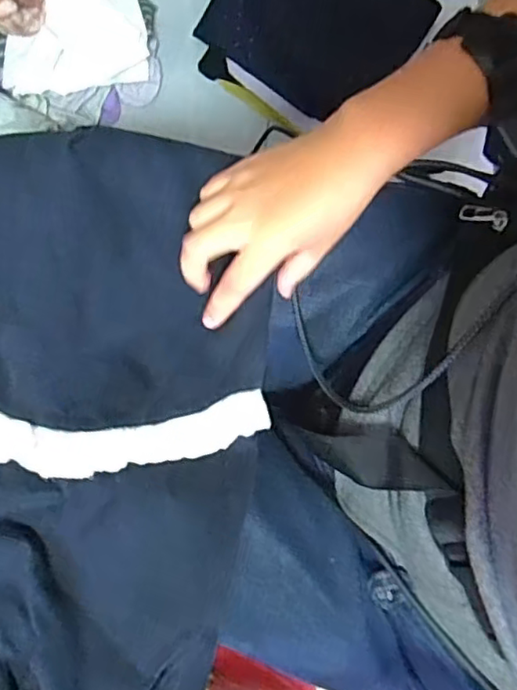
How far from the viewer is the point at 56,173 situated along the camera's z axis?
390 mm

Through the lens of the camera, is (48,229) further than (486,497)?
Yes

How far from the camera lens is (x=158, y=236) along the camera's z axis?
420 mm

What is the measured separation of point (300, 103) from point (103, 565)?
2.156 ft

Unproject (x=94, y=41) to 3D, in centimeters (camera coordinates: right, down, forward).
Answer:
(-24.0, -44.4, 82.8)

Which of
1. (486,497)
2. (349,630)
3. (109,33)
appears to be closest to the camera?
(486,497)

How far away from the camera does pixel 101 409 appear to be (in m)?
0.395

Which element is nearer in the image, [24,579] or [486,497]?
[486,497]

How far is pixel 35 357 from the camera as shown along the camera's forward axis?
0.380m

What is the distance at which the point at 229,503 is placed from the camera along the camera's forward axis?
0.422m

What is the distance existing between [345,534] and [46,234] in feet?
0.973

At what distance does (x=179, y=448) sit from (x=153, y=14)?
77.8 cm

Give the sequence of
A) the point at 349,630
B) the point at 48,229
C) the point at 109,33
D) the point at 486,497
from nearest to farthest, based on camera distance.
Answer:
the point at 486,497
the point at 48,229
the point at 349,630
the point at 109,33

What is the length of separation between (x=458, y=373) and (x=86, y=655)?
27.7cm

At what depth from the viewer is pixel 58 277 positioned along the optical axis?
38.6cm

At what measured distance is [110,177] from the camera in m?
0.403

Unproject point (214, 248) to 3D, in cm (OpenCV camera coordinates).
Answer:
(-3.0, -6.5, 39.4)

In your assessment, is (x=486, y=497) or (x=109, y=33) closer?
(x=486, y=497)

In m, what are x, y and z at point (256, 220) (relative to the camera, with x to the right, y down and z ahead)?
(-0.002, -0.081, 0.389)

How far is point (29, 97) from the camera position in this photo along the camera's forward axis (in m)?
0.820

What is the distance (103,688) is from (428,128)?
385 mm

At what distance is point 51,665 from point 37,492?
0.319ft

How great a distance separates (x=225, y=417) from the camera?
16.78 inches
